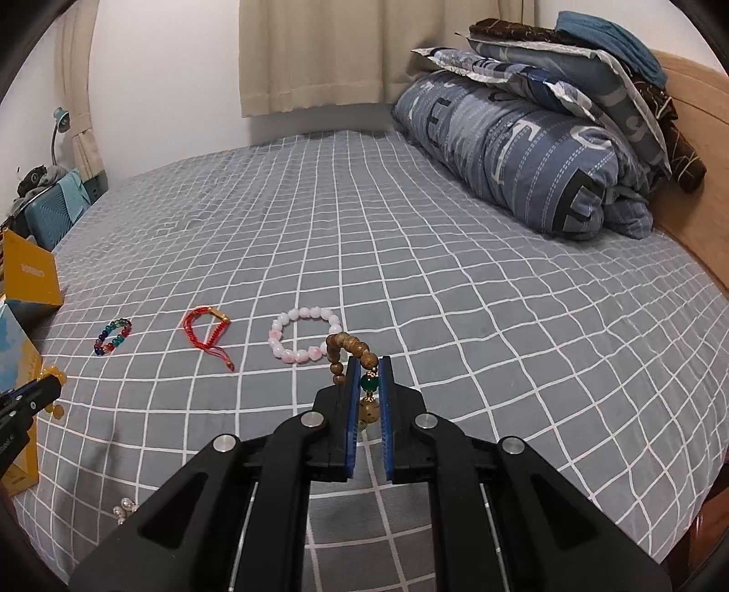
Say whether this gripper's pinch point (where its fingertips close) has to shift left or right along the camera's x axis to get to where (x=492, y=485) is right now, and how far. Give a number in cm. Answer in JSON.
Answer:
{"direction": "right", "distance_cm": 3.1}

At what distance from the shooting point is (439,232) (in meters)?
0.435

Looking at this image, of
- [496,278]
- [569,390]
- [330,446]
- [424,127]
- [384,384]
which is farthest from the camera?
[424,127]

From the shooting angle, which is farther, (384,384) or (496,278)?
(496,278)

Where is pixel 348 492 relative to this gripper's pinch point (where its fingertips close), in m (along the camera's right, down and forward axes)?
(-0.017, 0.094, 0.025)

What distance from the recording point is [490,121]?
46.0 cm

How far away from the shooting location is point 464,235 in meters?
0.422

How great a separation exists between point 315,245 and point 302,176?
1.394 feet

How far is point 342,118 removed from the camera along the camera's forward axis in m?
0.955

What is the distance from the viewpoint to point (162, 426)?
174 mm

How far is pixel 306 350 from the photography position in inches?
9.58

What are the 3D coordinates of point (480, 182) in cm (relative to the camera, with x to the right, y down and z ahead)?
(23.8, -25.1, 55.0)

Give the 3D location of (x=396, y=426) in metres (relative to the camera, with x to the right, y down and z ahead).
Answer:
(0.007, 0.037, 0.074)

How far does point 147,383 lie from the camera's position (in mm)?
204

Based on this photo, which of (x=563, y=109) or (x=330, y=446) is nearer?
(x=330, y=446)

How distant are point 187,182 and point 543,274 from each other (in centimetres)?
103.5

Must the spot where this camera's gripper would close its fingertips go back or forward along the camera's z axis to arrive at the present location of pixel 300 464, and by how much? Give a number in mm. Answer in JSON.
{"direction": "back", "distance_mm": 73}

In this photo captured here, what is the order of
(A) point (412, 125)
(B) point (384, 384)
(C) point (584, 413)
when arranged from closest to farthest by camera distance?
1. (B) point (384, 384)
2. (C) point (584, 413)
3. (A) point (412, 125)

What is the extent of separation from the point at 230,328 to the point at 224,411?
100 mm

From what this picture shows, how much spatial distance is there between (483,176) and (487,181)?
16mm

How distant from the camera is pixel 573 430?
0.165 metres

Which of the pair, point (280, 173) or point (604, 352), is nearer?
point (604, 352)

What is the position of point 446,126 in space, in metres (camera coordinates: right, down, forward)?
(0.187, -0.431, 0.599)

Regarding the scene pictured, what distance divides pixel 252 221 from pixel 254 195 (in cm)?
17.5

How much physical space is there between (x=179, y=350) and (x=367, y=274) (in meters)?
0.236

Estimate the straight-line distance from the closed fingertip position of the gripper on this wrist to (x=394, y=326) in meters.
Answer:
0.143

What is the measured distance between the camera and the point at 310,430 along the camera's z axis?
6.8 centimetres
